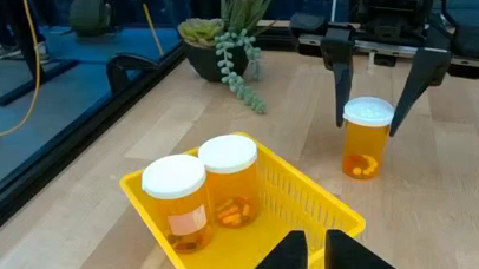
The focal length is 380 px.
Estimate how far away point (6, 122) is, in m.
2.316
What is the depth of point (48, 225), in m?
0.332
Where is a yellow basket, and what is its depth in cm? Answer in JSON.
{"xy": [299, 207], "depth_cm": 29.7}
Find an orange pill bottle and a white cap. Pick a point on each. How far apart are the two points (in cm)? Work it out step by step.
Orange pill bottle: pixel (367, 113), depth ≈ 33.9 cm
White cap: pixel (174, 177), depth ≈ 27.1 cm
Offset in the image plane ≈ 16.5 cm
Depth offset = 33.9 − 27.1 = 6.8 cm
Straight-line distance = √(offset in the image plane² + depth offset²) = √(16.5² + 6.8²) = 17.8 cm
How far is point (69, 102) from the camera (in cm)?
249.7
